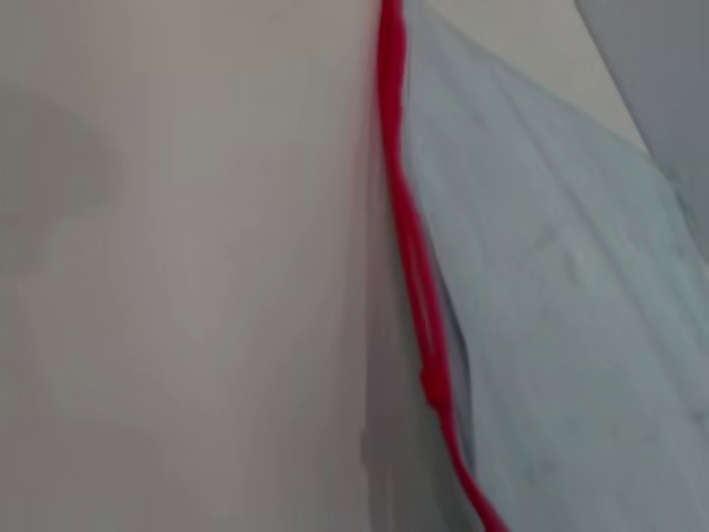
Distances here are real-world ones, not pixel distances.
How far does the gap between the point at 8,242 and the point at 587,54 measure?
1.246ft

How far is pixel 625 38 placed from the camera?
440mm

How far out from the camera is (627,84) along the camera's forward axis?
440 millimetres

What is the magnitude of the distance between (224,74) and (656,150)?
300mm

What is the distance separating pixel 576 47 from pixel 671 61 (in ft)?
0.191

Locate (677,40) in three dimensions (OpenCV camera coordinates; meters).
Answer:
(0.194, -0.140, 0.417)

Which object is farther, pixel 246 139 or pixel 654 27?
pixel 654 27

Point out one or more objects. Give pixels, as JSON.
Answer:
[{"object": "pouch", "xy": [553, 289]}, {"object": "zipper", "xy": [412, 267]}]

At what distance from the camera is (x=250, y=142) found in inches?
9.42

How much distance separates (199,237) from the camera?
0.216 m

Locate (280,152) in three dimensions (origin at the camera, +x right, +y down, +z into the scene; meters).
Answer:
(-0.030, -0.042, 0.246)

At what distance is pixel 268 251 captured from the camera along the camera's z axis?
8.98 inches

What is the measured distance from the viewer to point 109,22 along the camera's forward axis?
8.95 inches

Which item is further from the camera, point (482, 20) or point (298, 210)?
point (482, 20)

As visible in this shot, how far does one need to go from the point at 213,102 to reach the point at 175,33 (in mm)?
29

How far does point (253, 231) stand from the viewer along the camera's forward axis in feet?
0.744

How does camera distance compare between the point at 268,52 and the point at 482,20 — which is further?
the point at 482,20

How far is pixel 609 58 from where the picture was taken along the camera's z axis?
44.8cm
